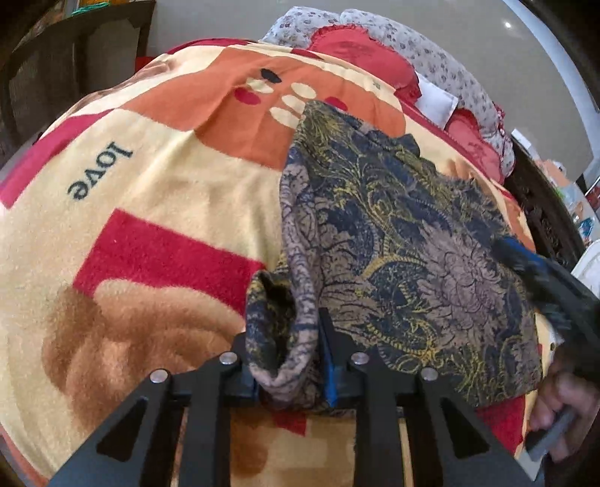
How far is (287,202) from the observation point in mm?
130

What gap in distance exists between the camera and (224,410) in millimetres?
60

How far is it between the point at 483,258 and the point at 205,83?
0.380 m

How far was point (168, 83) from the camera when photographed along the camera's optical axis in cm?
17.7

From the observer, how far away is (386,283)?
0.148m

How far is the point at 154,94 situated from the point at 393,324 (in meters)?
0.296

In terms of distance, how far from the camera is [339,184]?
165 millimetres

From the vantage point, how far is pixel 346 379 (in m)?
0.074

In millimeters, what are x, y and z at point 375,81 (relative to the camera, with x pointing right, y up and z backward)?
(177, 363, -356)

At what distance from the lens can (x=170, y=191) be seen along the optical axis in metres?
0.131

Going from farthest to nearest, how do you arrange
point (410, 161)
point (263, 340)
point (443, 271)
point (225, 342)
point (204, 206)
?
1. point (410, 161)
2. point (443, 271)
3. point (204, 206)
4. point (225, 342)
5. point (263, 340)

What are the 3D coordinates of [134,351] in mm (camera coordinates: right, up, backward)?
(-75, -46, -85)

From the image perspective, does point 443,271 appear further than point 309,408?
Yes

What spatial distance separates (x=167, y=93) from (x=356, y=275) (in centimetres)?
24.5

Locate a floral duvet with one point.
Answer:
(443, 56)

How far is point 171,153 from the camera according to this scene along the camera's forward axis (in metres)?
0.141

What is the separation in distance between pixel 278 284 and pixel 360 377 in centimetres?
6.0

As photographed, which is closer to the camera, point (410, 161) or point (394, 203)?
point (394, 203)

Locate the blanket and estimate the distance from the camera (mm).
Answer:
(150,210), 120 mm
